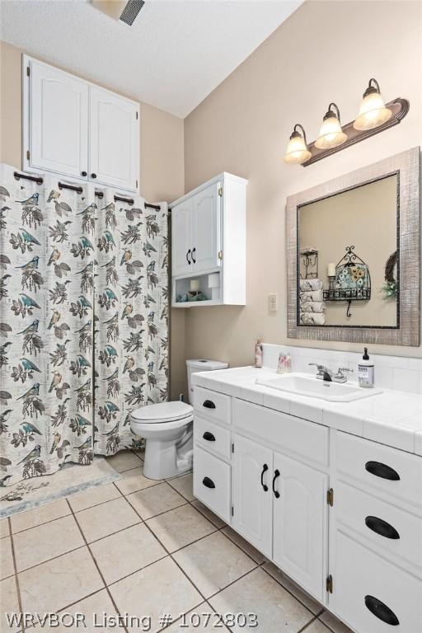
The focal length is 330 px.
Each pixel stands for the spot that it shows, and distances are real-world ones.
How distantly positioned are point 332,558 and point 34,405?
2035mm

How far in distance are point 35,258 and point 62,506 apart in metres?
1.61

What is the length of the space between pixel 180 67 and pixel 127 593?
10.7 feet

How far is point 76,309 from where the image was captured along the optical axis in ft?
8.13

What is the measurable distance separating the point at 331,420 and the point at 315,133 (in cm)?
159

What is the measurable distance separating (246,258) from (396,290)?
43.2 inches

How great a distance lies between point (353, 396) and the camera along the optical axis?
1.33 metres

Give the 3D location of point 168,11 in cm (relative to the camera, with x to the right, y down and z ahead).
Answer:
(-26, -190, 207)

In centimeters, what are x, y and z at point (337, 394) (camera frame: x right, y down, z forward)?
(60, 37, 158)

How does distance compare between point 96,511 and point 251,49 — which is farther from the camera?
point 251,49

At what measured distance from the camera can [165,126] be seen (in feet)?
10.1

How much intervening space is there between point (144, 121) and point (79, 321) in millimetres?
1870

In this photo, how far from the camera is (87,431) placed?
2486 mm

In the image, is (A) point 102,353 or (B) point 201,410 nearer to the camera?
(B) point 201,410

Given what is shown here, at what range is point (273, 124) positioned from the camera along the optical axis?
7.12 ft

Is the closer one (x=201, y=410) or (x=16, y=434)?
(x=201, y=410)

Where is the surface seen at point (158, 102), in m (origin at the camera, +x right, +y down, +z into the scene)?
(-0.47, -1.90, 2.96)

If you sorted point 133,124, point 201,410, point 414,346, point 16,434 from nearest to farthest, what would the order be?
point 414,346
point 201,410
point 16,434
point 133,124

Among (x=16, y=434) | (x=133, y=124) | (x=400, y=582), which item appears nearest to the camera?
(x=400, y=582)

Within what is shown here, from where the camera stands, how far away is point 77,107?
8.43 ft

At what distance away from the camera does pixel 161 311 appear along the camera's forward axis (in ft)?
9.43

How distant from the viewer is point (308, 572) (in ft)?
4.00

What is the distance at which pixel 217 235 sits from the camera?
2.32 meters
